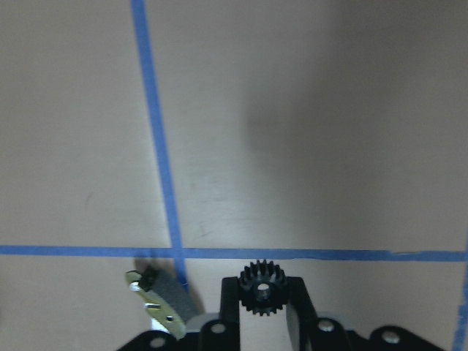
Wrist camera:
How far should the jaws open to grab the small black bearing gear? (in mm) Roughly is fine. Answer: About 20 millimeters
